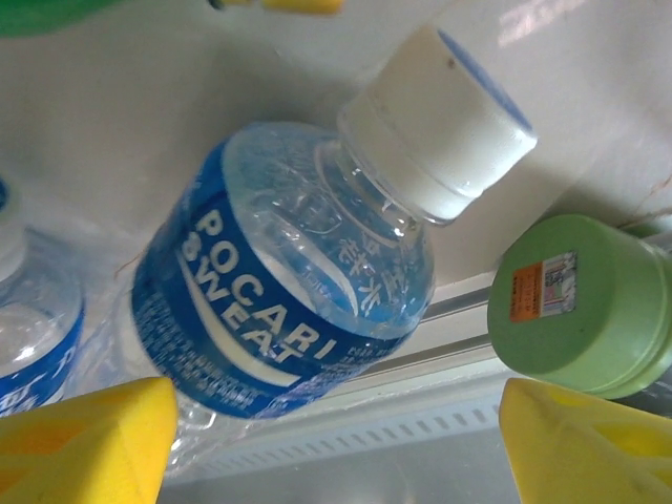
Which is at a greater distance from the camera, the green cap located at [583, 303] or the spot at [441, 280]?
The spot at [441, 280] sits farther back.
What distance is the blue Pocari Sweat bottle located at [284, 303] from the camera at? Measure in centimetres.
About 7.0 centimetres from the camera.
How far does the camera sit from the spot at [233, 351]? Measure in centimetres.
7.6 centimetres from the camera.
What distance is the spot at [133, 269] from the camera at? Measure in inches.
Estimated at 6.1 inches.
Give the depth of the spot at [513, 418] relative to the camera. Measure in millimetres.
89 millimetres, roughly.
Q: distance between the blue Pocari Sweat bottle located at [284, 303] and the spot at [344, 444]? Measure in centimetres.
The distance is about 22.4 centimetres.
